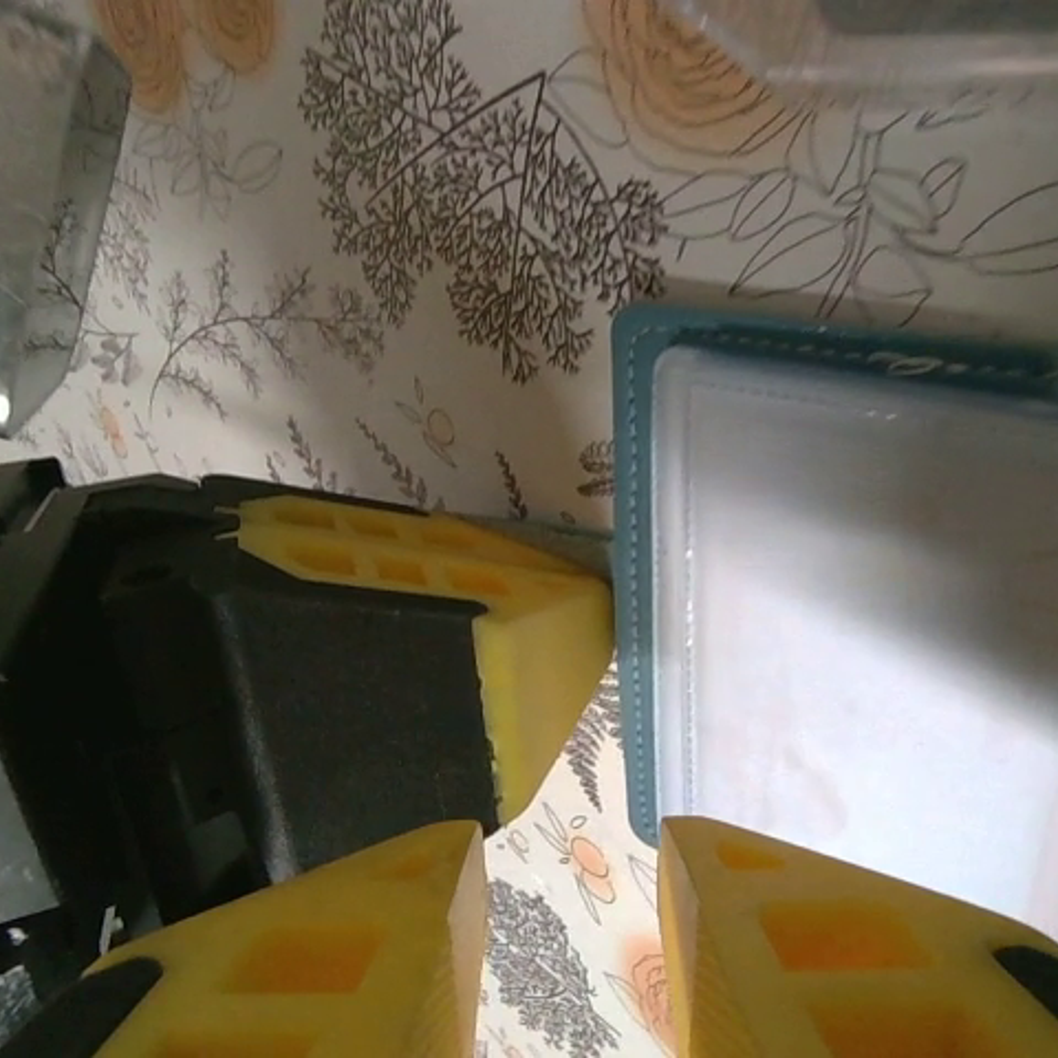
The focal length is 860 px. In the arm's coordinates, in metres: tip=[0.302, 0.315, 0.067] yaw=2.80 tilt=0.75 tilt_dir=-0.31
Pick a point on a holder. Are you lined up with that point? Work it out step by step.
Holder: pixel (909, 640)
Going straight down, the gripper lands at: (777, 678)
Gap right in the picture ≈ 0.016 m
Gap up in the picture ≈ 0.014 m
Picture right, in the arm's axes = (cos(yaw), sin(yaw)) = (cos(2.80), sin(2.80)) = (-0.942, 0.335)
Picture up, in the arm's axes = (-sin(yaw), cos(yaw)) = (-0.335, -0.942)
Move = gap right * picture right + gap up * picture up = 0.016 * (-0.942, 0.335) + 0.014 * (-0.335, -0.942) = (-0.020, -0.008) m
Goal = tip + move = (0.302, 0.315) + (-0.020, -0.008) = (0.282, 0.307) m
Length of the move = sqrt((-0.020)^2 + (-0.008)^2) = 0.022 m
Lined up (within 0.02 m)? 0.022 >= 0.02, so no
